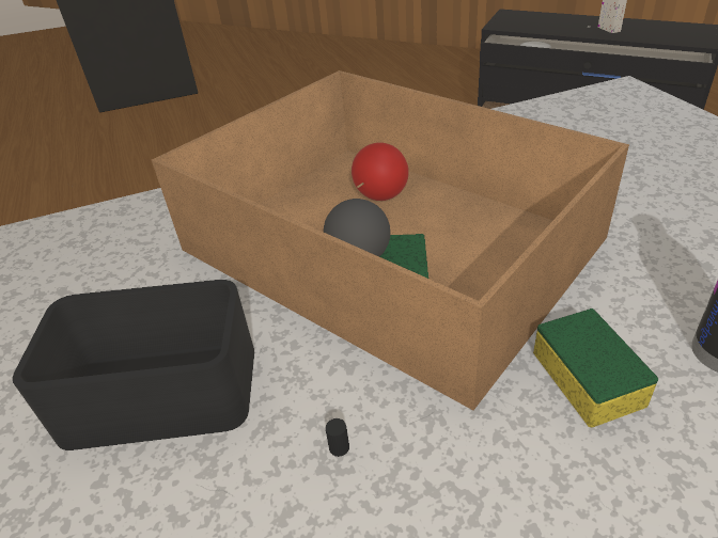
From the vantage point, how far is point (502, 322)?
0.46 m

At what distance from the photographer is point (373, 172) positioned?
69.6 cm

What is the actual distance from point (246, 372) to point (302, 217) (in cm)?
26.8

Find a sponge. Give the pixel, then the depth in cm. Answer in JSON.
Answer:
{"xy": [594, 367], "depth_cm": 46.0}

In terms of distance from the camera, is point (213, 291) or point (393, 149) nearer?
point (213, 291)

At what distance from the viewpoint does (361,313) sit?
0.52 meters

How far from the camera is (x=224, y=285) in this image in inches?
20.35

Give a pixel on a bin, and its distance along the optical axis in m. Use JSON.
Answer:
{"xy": [139, 345], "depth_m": 0.558}

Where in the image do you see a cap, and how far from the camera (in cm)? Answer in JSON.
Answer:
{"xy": [337, 437], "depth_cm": 44.5}

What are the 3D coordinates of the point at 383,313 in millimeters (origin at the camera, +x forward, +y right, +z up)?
(494, 21, -38)

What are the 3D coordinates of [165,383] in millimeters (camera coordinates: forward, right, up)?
(448, -147, -87)

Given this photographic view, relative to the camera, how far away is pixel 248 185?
73.3 centimetres

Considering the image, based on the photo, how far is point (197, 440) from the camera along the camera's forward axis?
0.49 m

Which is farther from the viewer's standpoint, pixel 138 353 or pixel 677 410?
pixel 138 353

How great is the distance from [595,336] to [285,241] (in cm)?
28.9

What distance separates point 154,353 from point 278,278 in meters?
0.14

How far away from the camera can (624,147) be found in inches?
22.55

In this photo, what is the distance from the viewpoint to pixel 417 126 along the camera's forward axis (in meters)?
0.75

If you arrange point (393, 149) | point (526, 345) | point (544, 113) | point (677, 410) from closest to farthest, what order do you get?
1. point (677, 410)
2. point (526, 345)
3. point (393, 149)
4. point (544, 113)

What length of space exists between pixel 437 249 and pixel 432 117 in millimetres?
181
